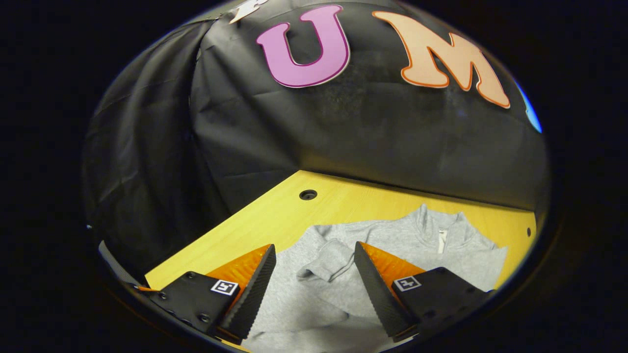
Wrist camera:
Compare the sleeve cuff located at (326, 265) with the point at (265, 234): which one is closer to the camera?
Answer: sleeve cuff located at (326, 265)
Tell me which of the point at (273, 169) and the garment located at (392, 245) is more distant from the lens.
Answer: point at (273, 169)
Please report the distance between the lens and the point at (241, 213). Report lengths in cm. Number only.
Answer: 40.7
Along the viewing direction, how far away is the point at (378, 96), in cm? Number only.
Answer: 29.3
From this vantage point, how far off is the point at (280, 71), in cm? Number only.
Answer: 32.9
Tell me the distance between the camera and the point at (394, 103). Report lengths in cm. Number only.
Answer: 28.5
